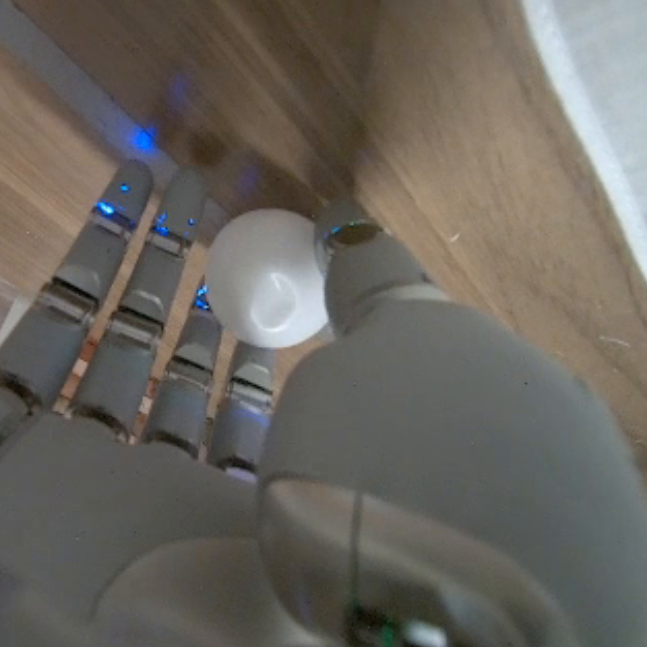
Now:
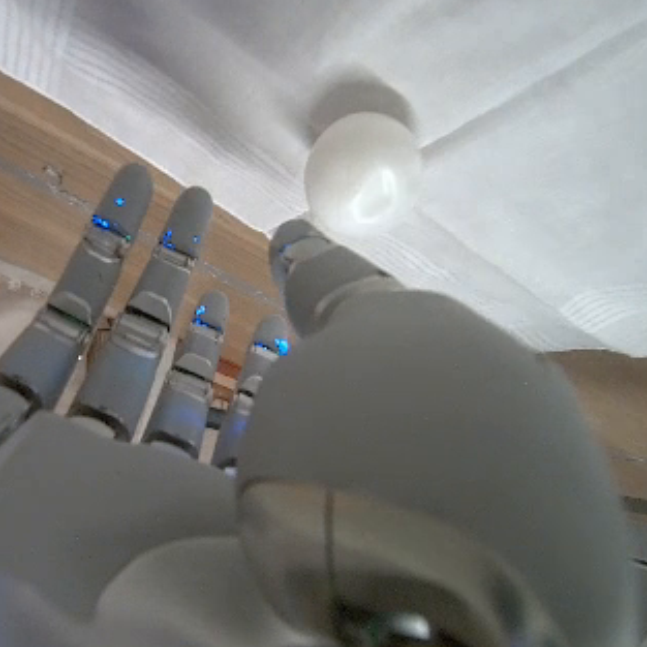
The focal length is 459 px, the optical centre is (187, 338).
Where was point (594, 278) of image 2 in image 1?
out of view
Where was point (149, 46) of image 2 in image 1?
out of view
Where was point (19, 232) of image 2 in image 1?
out of view
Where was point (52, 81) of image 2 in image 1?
out of view
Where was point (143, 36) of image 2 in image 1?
out of view
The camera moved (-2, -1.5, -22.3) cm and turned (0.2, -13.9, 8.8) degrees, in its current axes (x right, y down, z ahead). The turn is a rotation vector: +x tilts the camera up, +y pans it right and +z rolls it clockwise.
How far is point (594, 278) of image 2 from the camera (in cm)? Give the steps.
In image 1: out of view, so can't triangulate
Estimated depth ≈ 23.3 cm
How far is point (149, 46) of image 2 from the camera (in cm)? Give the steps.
In image 1: out of view, so can't triangulate
Estimated depth ≈ 19.2 cm
